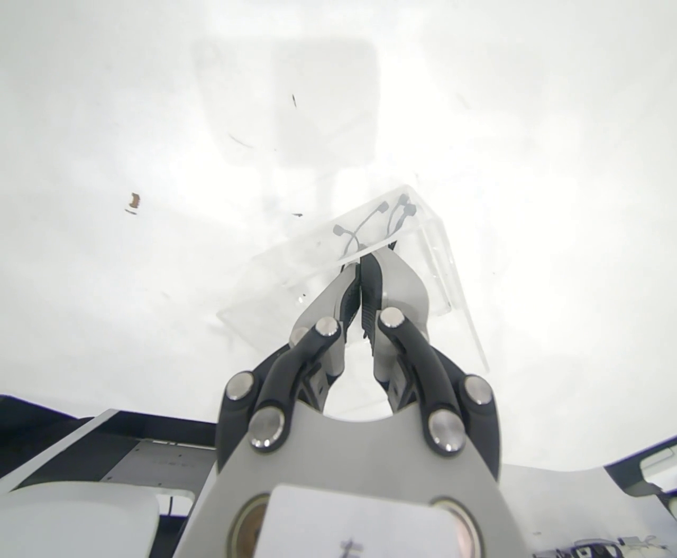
**Question:** What distance separates the surface at (411,136) from the camera?
**Answer:** 0.100 m

**Question:** Quick one: the surface at (594,309) nearer the lens than the surface at (336,103)? Answer yes or no.
**Answer:** No

**Question:** Estimate, in the real 3D scene, the distance from the surface at (411,136) to the surface at (149,203).
**Answer:** 0.125 m

**Question:** Please tell me the depth of the surface at (149,203) as seen from the camera.
**Answer:** 0.112 m

**Question:** how much behind the surface at (212,127) is the surface at (542,256)
**Answer:** 0.036 m

**Question:** Camera distance of the surface at (542,101)?
**Answer:** 0.095 m

